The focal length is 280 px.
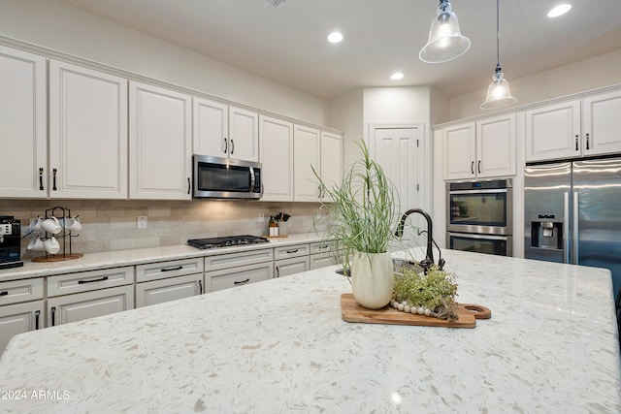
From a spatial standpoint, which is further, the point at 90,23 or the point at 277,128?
the point at 277,128

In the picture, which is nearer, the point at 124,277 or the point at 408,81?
the point at 124,277

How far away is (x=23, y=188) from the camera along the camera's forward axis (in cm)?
181

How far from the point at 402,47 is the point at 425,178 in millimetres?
1600

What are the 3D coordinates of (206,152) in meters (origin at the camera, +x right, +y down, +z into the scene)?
(-1.00, -0.52, 2.68)

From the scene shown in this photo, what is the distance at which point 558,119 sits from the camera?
2.75m

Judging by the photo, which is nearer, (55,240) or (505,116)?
(55,240)

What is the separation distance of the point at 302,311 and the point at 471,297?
711mm

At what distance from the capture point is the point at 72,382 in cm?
59

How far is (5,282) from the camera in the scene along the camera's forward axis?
1.56 metres

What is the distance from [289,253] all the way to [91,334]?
2.22 meters

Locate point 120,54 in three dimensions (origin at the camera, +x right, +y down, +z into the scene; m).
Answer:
(-1.69, -1.36, 2.48)

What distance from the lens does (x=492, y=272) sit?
154 cm

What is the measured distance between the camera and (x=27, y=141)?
182cm

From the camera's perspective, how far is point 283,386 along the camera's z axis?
59cm

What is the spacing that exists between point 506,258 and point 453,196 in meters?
1.63

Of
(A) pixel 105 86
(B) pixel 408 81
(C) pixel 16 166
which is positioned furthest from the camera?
(B) pixel 408 81

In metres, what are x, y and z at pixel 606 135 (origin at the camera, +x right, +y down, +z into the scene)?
(2.65, -0.64, 2.49)

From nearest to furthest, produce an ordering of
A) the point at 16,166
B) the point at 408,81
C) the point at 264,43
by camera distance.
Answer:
the point at 16,166, the point at 264,43, the point at 408,81

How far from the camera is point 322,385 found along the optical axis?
23.3 inches

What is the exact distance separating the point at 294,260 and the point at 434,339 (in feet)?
7.56

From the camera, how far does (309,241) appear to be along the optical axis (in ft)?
10.4

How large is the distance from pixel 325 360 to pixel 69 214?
8.16 feet
